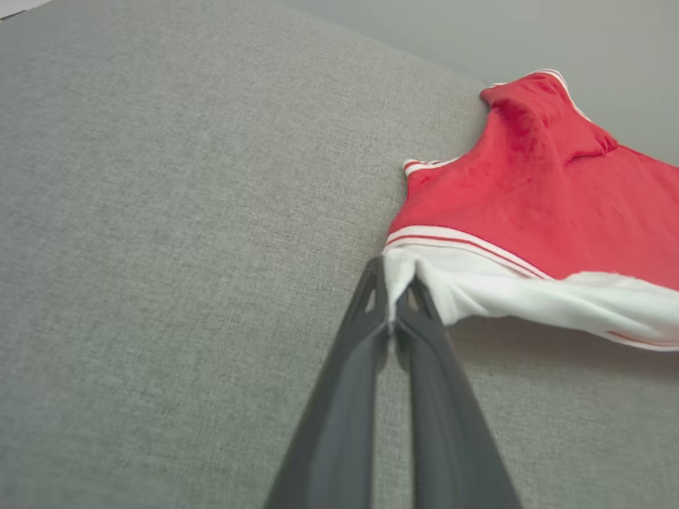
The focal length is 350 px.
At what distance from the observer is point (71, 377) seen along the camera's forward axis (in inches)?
5.57

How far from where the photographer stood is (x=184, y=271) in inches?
6.70

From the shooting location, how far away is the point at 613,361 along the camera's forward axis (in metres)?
0.190

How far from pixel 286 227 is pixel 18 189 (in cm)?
12.7

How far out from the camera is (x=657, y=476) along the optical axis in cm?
16.4

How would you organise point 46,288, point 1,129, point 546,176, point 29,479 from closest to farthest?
point 29,479
point 46,288
point 1,129
point 546,176

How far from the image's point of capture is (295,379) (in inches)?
6.20

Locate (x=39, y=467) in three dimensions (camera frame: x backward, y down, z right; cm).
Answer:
(-12.8, 7.4, -10.4)

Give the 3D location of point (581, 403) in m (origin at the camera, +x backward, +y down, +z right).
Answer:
(-0.175, 0.081, 0.131)

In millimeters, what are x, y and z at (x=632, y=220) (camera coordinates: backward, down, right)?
(-272, -29, 254)

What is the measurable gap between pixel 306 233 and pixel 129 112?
13.5 centimetres

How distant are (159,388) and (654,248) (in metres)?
0.353

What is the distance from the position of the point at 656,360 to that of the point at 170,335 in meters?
0.276

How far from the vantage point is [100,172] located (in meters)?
0.190

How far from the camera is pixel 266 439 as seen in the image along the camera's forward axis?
0.146m

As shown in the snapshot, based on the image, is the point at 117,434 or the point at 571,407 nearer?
the point at 117,434

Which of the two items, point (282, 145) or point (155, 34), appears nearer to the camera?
point (282, 145)

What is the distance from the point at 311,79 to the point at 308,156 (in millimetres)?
94

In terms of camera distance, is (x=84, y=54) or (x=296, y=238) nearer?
(x=296, y=238)

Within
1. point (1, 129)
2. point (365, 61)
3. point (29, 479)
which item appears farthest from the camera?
point (365, 61)

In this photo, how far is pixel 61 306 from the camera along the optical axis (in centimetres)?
15.2

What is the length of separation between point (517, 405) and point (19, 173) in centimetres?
27.4

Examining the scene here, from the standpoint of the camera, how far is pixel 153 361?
15.0cm
